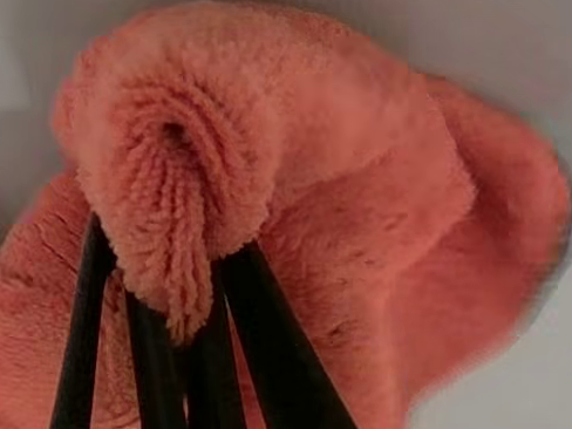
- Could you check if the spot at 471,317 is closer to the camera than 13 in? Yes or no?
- Yes.
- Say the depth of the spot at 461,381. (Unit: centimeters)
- 20.5 cm.
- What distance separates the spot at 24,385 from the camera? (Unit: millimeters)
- 122 mm.
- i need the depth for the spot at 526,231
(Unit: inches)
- 7.0 in.
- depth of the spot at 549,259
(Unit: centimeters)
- 18.5 cm.
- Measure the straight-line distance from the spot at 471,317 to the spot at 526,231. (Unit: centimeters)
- 2.2 cm.
